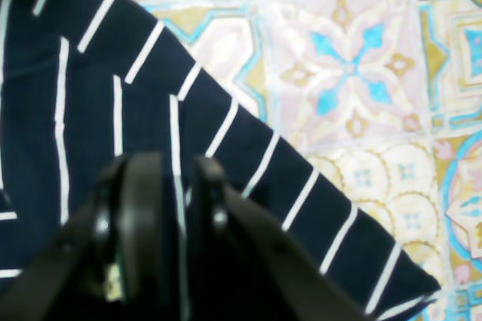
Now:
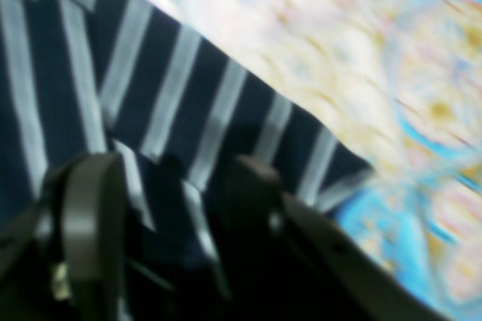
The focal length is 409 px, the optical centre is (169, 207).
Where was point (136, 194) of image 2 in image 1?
hidden
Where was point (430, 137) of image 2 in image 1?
[473, 252]
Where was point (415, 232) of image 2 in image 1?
out of view
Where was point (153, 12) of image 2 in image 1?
[244, 113]
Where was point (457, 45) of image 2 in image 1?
out of view
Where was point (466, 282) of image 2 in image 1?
out of view
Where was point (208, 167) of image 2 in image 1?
hidden
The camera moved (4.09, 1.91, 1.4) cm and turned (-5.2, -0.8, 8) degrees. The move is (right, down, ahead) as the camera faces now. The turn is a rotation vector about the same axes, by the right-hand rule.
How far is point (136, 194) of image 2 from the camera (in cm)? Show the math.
In image 1: hidden, so can't triangulate
Depth ≈ 19.3 cm
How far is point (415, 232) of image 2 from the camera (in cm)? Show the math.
In image 1: out of view, so can't triangulate
Depth ≈ 22.7 cm
